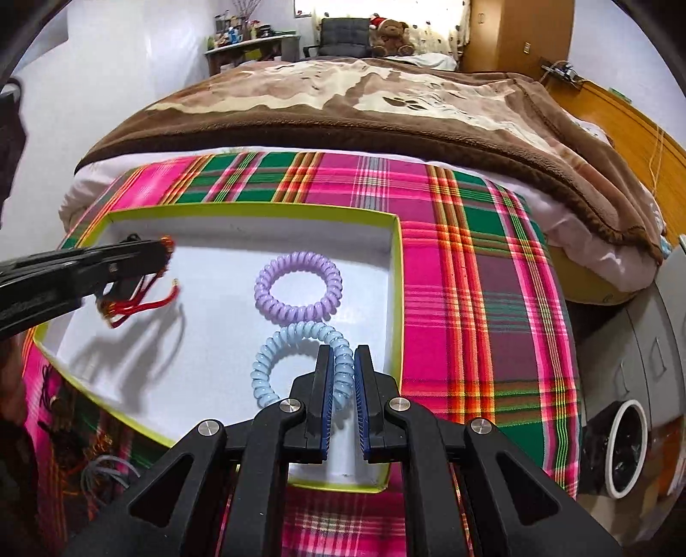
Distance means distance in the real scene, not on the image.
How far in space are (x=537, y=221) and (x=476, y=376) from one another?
37.9 cm

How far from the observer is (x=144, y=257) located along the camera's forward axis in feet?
0.38

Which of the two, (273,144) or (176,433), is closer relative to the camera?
(176,433)

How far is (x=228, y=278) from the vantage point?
6.69 inches

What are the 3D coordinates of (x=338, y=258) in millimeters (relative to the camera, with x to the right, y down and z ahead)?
(-2, -20, 179)

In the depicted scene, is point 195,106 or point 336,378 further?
point 195,106

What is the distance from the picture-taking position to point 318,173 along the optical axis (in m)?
0.24

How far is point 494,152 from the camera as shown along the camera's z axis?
32.2 cm

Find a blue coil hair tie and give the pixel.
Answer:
(296, 356)

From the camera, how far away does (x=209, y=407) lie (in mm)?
121

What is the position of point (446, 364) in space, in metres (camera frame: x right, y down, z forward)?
(0.060, 0.043, 0.137)

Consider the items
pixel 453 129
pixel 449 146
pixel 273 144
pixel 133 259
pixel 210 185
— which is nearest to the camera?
pixel 133 259

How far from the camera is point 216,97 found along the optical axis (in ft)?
1.96

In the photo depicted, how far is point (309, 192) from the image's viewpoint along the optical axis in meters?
0.23

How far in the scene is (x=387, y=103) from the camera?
587 mm

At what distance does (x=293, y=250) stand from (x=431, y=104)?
2.584 ft

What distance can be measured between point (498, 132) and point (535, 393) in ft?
2.10
